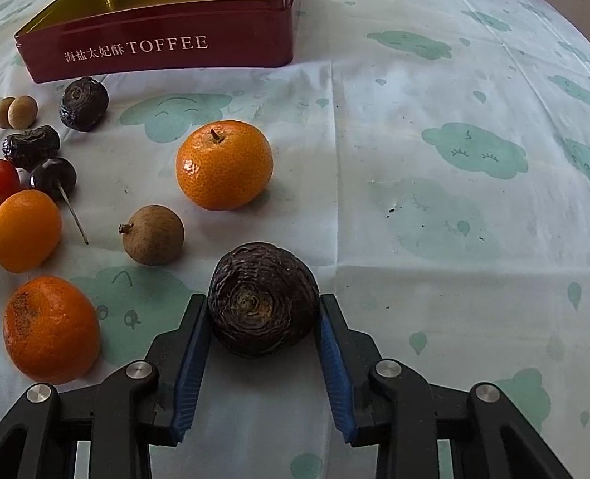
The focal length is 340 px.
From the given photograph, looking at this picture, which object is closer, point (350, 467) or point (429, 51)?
point (350, 467)

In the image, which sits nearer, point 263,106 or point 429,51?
point 263,106

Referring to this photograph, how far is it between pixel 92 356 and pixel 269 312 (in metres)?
0.069

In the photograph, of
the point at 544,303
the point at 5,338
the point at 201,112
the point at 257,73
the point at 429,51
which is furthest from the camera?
the point at 429,51

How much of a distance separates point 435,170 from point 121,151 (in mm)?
173

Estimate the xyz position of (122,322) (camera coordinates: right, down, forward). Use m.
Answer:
(-0.070, 0.035, 0.125)

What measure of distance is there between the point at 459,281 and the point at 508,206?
2.33 inches

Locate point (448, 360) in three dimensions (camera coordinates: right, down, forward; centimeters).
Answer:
(6.2, 4.8, 12.2)

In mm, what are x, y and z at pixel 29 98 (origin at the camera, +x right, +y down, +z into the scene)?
(-188, -99, 175)

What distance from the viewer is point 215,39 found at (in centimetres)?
19.2

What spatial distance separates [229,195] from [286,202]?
0.030 meters

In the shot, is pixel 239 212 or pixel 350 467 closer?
pixel 350 467

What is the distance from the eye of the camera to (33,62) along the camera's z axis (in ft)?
0.637

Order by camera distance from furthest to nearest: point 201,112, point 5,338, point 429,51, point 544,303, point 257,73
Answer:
point 429,51
point 257,73
point 201,112
point 544,303
point 5,338

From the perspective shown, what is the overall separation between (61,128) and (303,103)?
0.162 metres

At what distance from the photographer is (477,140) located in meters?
0.182

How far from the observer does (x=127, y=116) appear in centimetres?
18.5

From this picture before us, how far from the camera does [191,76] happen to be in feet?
0.676

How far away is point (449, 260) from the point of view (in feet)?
0.469

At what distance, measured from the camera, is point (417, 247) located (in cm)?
14.6

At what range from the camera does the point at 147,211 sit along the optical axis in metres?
0.126

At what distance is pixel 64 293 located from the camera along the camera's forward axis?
0.338 ft

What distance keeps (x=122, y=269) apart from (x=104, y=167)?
67mm
